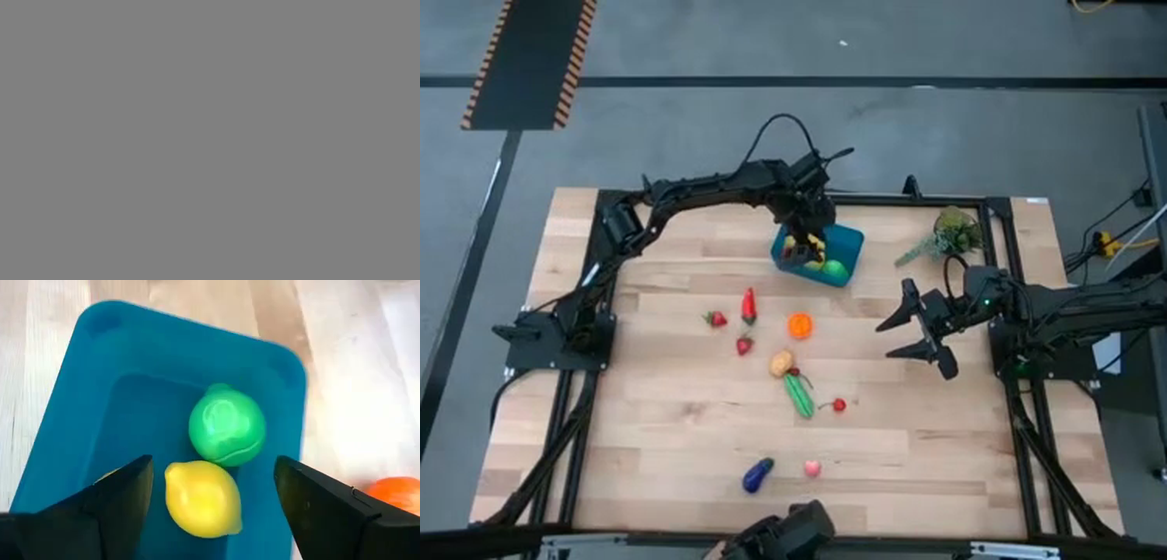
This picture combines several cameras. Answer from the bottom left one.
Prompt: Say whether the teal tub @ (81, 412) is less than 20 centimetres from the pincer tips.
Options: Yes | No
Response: Yes

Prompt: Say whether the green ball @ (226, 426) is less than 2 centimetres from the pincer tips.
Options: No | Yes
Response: No

